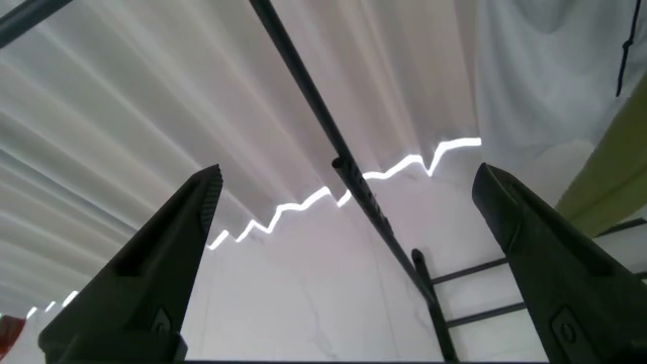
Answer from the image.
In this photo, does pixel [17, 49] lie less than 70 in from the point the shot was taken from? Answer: Yes
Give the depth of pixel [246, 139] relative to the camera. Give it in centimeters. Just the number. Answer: 123.5
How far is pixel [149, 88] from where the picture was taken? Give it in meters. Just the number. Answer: 1.023
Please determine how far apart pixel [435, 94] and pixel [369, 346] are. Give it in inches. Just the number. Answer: 34.9
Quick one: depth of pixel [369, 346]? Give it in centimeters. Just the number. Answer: 101.8
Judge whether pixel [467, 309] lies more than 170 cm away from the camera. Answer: No
